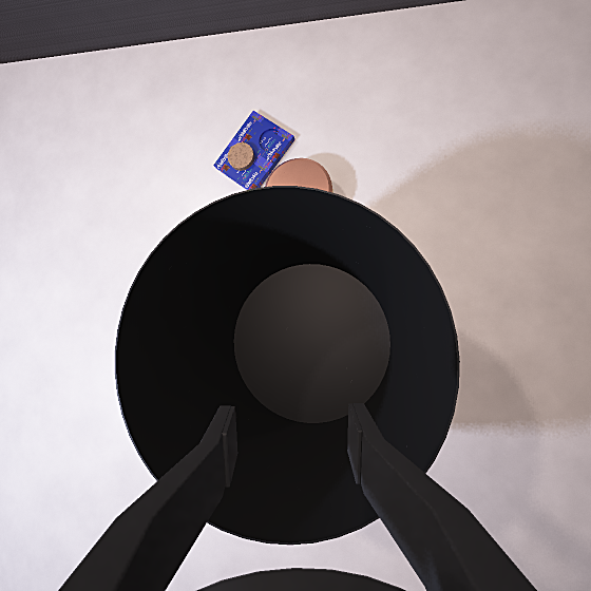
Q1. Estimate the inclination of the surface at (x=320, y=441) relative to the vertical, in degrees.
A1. 6

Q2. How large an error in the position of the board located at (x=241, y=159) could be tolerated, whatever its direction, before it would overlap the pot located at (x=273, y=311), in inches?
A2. 4.4

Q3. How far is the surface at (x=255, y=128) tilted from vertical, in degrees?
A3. 90

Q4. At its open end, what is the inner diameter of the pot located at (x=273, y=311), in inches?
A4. 9.0

